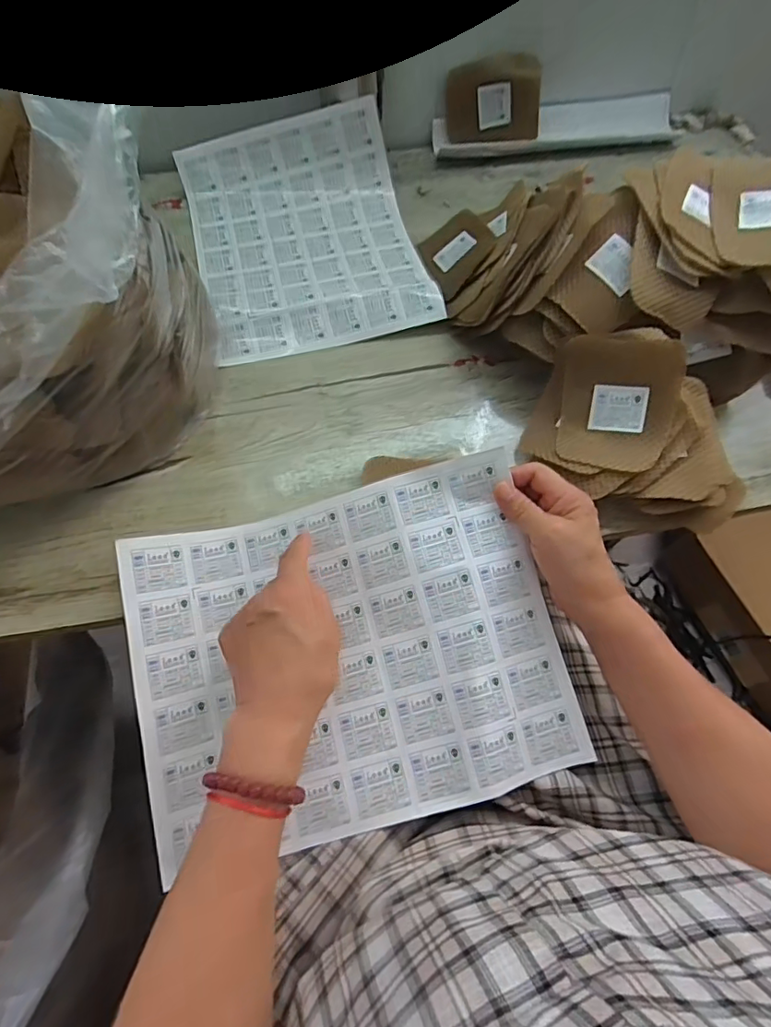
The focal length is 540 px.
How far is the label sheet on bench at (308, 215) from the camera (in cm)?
61.1
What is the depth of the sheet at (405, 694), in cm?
41.2
